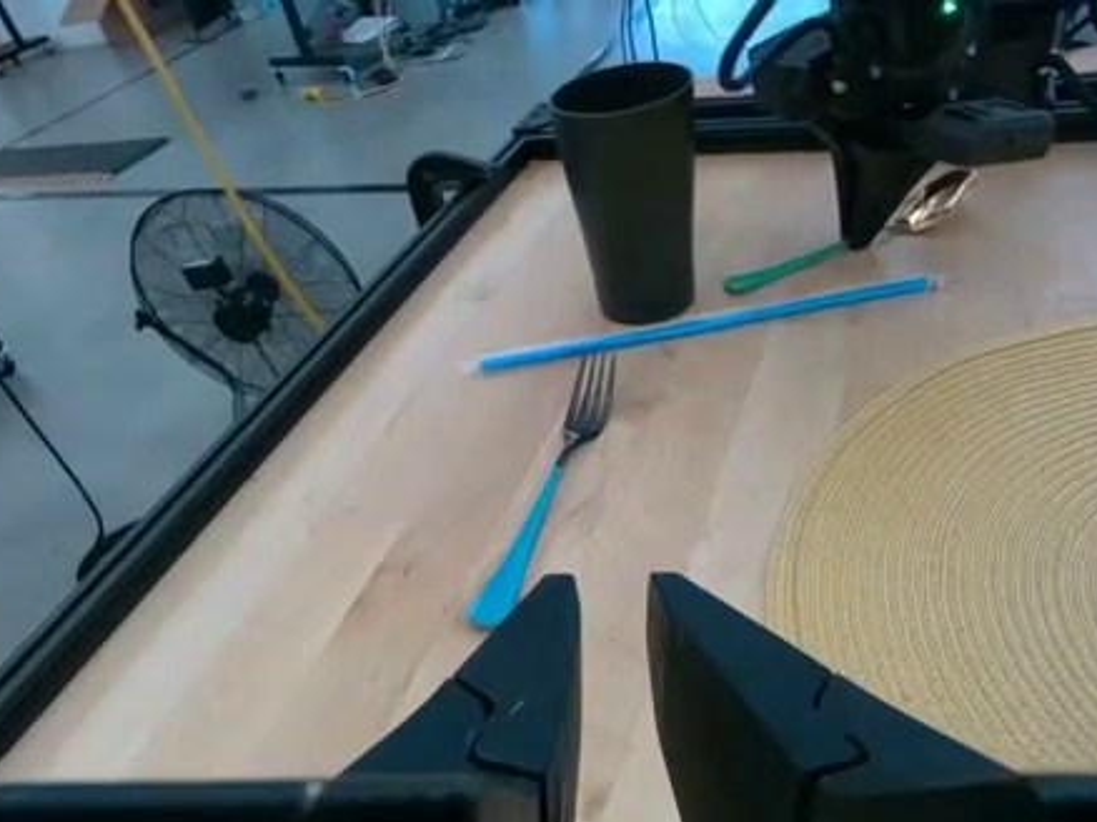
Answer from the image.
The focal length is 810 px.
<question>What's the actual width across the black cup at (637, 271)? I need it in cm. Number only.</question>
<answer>6.6</answer>
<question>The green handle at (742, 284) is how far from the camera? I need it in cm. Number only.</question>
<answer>49.9</answer>
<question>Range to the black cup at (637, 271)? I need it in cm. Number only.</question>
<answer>46.7</answer>
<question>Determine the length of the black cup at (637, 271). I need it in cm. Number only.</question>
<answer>14.2</answer>
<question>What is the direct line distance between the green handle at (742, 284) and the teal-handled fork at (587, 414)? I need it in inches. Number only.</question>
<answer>5.6</answer>
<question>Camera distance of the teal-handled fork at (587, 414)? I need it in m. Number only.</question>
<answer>0.439</answer>
